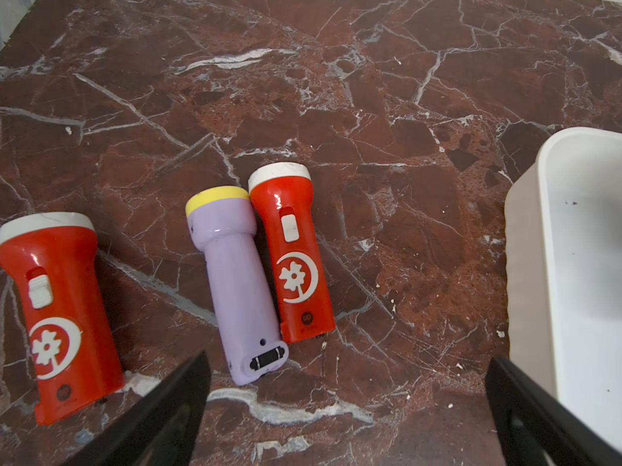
- Which way, right or left, must a person slide the plain red cylindrical flashlight near (281, 189) in this image to put it in line with the gripper?
= right
- If the gripper wants to steer clear of the lavender flashlight near (218, 209), which way should it move laterally?
= right
